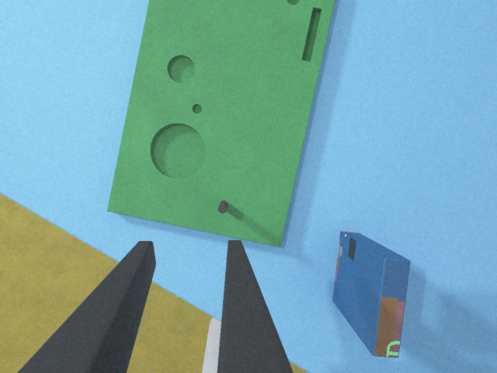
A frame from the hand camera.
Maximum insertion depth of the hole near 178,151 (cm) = 0.6
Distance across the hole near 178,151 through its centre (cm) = 4.4
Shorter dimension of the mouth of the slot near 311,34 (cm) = 0.7
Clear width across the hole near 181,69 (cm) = 2.2
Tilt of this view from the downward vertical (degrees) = 4
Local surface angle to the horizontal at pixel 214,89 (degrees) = 0
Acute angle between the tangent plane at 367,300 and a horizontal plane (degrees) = 90
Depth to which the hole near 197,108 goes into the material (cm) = 0.4
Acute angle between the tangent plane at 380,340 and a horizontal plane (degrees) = 2
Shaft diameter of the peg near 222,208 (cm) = 0.7
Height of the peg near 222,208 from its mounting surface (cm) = 3.1
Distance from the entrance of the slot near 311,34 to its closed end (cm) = 0.8
